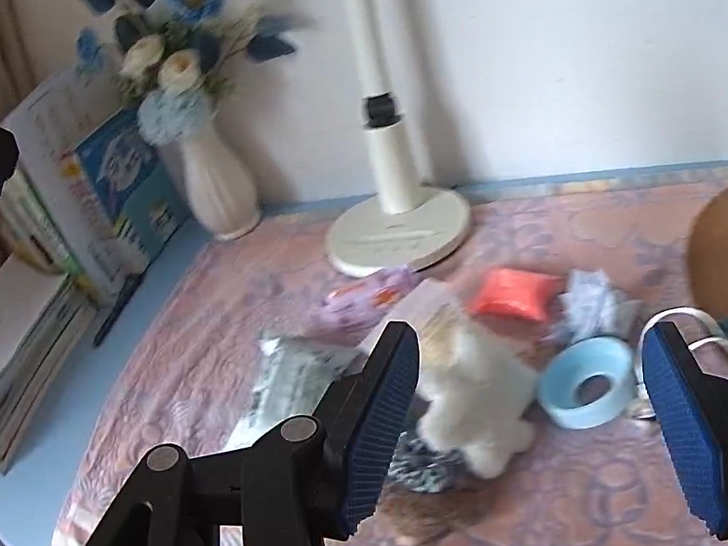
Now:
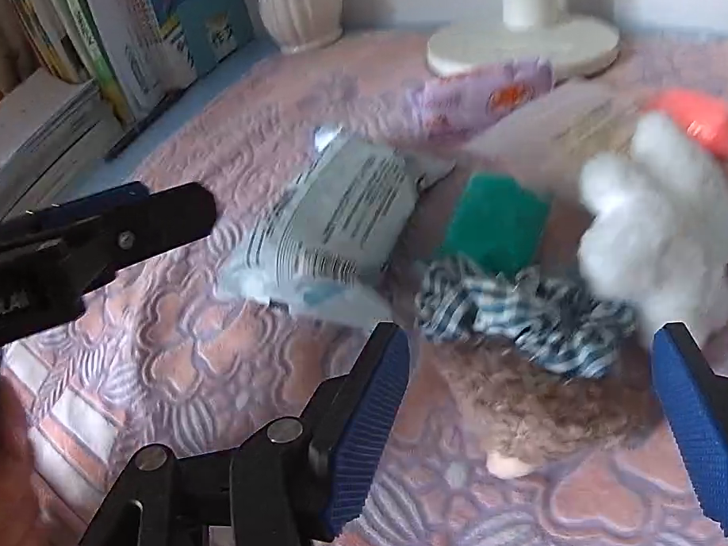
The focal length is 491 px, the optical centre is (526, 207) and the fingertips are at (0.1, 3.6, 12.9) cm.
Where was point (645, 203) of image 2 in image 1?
[452, 396]
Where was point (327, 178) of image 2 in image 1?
[278, 385]
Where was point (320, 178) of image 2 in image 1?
[275, 385]
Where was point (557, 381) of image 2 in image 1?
[420, 495]
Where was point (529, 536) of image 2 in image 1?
out of view
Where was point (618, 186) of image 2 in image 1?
[436, 390]
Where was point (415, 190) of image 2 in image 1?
[335, 376]
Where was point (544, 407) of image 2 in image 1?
[414, 509]
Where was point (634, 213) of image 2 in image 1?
[445, 405]
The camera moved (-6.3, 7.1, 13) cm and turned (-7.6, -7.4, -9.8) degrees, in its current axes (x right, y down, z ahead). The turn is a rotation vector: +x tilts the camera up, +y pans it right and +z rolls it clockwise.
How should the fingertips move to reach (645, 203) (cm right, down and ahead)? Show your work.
Same point in image 1: (452, 396)
Lens distortion: too large to triangulate
Depth by eye: about 16.1 cm
Right of the camera = (x - centre x) * depth / focal length = (645 - 526) * 16.1 / 491 = 3.9 cm
Down from the camera = (y - centre y) * depth / focal length = (203 - 207) * 16.1 / 491 = -0.1 cm
Offset = (right, down, depth) - fingertips = (3.9, -0.1, 16.1) - (0.1, 3.6, 12.9) = (3.8, -3.7, 3.2) cm
Between the fingers? no
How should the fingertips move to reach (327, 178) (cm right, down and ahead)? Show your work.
Same point in image 1: (278, 385)
Lens distortion: too large to triangulate
Depth by eye: about 21.5 cm
Right of the camera: about -9.3 cm
Down from the camera: about -1.3 cm
Offset = (right, down, depth) - fingertips = (-9.3, -1.3, 21.5) - (0.1, 3.6, 12.9) = (-9.4, -4.9, 8.6) cm
Between the fingers? no
